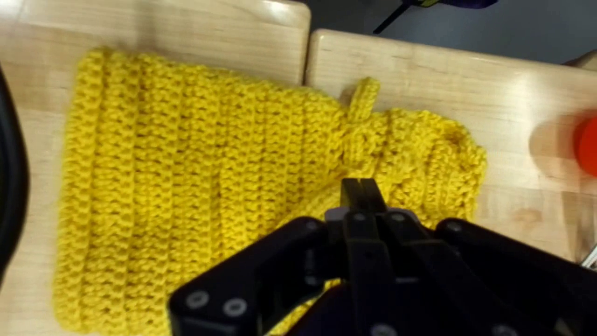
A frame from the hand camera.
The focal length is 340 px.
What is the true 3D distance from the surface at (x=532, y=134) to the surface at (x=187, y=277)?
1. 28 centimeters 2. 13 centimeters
1.

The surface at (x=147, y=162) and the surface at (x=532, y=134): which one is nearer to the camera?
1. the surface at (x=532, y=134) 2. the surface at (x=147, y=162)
2.

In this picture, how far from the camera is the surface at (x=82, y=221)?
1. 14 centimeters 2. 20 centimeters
2.

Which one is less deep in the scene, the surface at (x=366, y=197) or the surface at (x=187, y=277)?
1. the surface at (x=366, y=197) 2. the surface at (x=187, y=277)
1.

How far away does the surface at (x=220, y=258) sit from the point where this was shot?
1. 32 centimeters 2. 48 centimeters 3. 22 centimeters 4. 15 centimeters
3.

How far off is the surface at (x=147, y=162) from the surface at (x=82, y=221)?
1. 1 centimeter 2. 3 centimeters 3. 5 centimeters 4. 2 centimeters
3.

